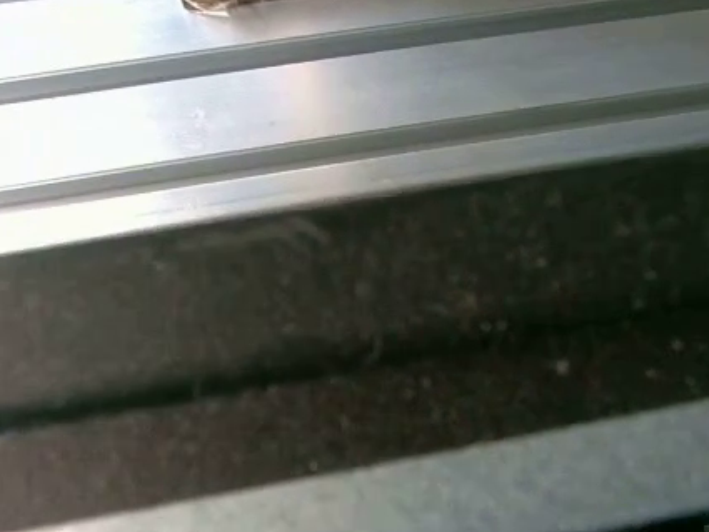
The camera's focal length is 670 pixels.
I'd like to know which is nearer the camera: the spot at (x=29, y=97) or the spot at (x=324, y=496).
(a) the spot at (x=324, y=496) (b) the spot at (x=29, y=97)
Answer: a
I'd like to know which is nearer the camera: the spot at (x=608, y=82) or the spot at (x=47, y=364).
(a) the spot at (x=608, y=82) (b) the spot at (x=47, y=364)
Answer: b
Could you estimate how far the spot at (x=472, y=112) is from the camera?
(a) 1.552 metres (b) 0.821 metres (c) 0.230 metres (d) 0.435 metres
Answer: c
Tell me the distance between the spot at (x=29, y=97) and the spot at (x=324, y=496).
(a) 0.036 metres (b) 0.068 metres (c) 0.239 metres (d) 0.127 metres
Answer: c
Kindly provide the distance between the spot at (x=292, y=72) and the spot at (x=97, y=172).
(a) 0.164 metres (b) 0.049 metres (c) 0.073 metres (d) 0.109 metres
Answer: c
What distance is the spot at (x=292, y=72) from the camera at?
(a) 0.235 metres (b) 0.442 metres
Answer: a
